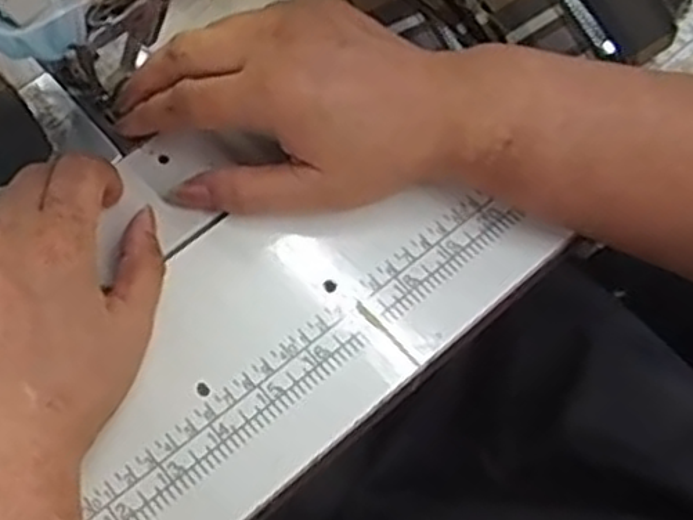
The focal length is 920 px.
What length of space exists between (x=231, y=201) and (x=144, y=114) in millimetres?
56

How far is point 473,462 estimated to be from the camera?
22.19 inches

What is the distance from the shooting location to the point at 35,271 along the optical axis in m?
0.330

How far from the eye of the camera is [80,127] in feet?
1.389

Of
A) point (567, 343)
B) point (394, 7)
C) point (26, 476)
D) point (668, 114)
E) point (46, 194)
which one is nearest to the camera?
point (26, 476)

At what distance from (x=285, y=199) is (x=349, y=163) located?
0.032m

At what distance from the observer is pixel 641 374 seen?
59.2 cm

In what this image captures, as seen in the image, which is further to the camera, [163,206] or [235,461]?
[163,206]

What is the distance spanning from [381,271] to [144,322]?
0.105m

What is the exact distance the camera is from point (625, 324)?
24.29 inches

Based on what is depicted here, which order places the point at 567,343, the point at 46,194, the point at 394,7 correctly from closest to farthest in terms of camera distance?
the point at 46,194 → the point at 394,7 → the point at 567,343

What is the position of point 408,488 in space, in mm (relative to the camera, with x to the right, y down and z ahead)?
(35, 138, 583)

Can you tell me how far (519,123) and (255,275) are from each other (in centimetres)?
12.6

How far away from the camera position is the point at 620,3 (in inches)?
17.34

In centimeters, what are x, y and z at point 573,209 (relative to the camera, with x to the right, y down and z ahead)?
(9.1, -2.2, 39.6)

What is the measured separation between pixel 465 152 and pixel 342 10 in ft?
0.273

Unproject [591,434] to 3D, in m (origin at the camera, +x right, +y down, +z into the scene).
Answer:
(0.133, 0.096, 0.548)

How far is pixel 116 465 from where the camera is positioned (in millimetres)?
360

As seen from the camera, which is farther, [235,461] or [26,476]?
[235,461]

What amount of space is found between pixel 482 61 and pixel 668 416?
27.8 cm

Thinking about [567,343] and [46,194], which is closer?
[46,194]

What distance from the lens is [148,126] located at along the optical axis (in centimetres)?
40.3

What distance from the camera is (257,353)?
38.4 centimetres
